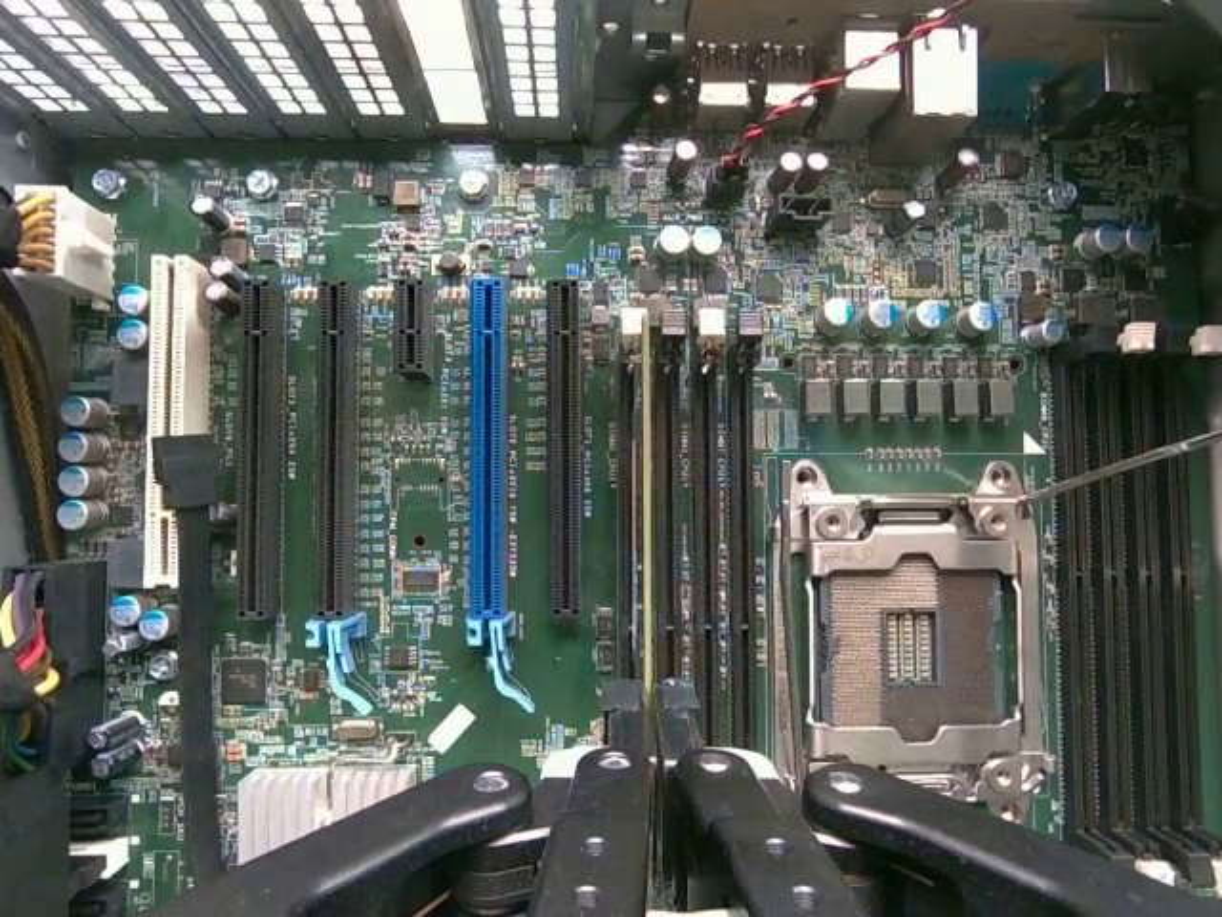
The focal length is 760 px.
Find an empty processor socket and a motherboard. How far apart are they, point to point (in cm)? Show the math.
Empty processor socket: at (907, 642), depth ≈ 21.0 cm
Motherboard: at (401, 480), depth ≈ 20.9 cm
Offset across the image ≈ 14.8 cm
Depth offset = 21.0 - 20.9 = 0.1 cm
Distance = √(offset across the image² + depth offset²) = √(14.8² + 0.1²) = 14.8 cm
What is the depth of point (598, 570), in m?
0.209
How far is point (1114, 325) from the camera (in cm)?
21.6
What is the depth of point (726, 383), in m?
0.211
